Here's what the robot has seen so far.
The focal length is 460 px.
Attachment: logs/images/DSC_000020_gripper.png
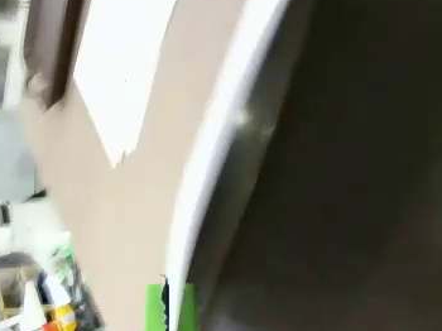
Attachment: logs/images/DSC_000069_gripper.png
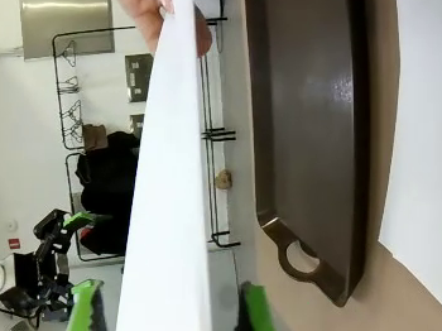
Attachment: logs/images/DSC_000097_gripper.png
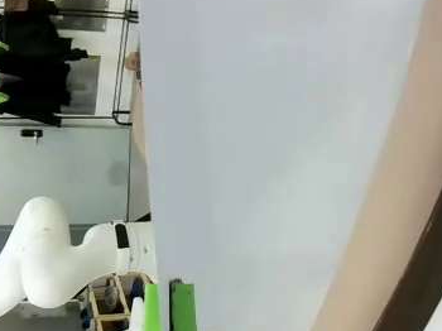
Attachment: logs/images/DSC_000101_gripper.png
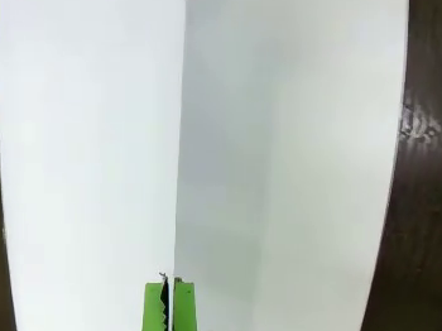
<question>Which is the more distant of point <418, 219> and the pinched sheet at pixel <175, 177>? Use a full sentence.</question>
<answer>Ranking point <418, 219> and the pinched sheet at pixel <175, 177> by depth, the farther comes out as the pinched sheet at pixel <175, 177>.</answer>
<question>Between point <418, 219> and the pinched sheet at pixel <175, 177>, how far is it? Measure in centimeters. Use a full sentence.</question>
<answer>Between the pinched sheet at pixel <175, 177> and point <418, 219>, the distance is 9.9cm.</answer>
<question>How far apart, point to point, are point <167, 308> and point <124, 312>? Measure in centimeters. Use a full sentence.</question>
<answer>From point <167, 308> to point <124, 312> it is 10.3cm.</answer>
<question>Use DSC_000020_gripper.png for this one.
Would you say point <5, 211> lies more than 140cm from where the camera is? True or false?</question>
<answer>false</answer>
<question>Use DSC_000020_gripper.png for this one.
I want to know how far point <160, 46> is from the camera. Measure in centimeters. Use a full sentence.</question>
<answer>Seen from the camera, point <160, 46> lies at a depth of 41.5cm.</answer>
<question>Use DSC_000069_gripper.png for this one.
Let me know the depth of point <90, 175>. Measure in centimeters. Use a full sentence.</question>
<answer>The camera sees point <90, 175> at a depth of 402.0cm.</answer>
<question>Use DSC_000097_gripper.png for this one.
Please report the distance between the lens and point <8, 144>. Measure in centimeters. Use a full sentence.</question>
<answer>Seen from the camera, point <8, 144> lies at a depth of 438.5cm.</answer>
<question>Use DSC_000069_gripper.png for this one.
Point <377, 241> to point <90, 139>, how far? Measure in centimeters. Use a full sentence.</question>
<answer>The 3D distance between point <377, 241> and point <90, 139> comes to 395.0cm.</answer>
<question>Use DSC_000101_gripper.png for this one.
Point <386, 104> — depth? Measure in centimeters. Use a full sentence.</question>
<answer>Point <386, 104> sits 14.5cm from the camera.</answer>
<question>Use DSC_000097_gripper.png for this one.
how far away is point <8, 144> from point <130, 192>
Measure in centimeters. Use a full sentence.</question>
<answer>Taking depth into account, point <130, 192> and point <8, 144> are 141.8cm apart.</answer>
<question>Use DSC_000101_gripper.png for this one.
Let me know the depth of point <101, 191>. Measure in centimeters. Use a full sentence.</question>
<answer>Measured from the camera, point <101, 191> is 21.3cm away.</answer>
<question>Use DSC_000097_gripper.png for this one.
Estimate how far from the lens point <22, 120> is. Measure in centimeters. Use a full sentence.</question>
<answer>Point <22, 120> is at a depth of 433.8cm.</answer>
